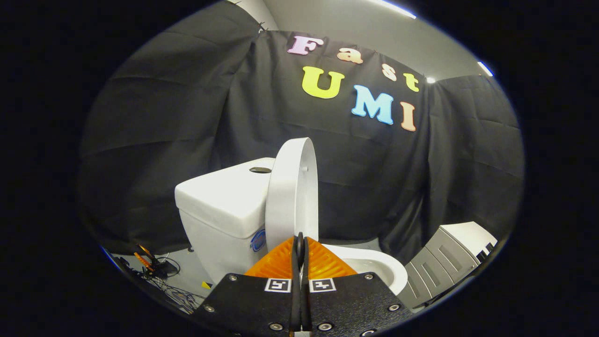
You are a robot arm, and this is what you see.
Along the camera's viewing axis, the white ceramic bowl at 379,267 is 0.389 meters out.
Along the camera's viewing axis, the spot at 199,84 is 0.614 meters out.
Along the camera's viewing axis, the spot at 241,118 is 0.893 meters out.
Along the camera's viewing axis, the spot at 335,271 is 0.081 meters out.
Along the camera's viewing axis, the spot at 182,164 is 0.703 meters out.
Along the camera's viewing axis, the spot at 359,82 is 0.974 meters out.
